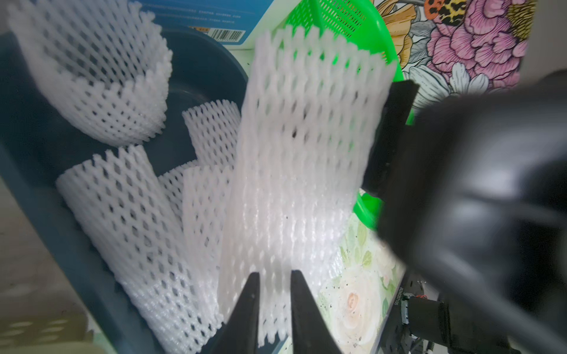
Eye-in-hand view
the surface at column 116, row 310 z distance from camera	0.11 m
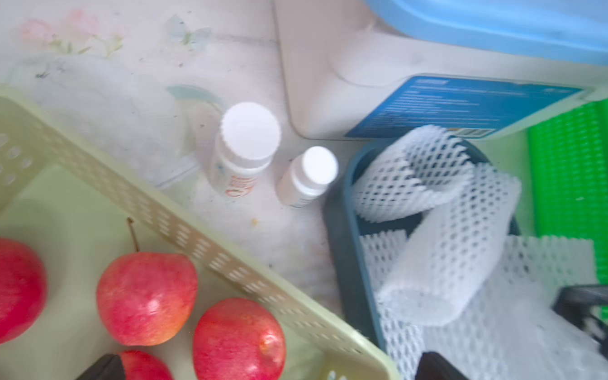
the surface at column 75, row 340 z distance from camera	0.20 m
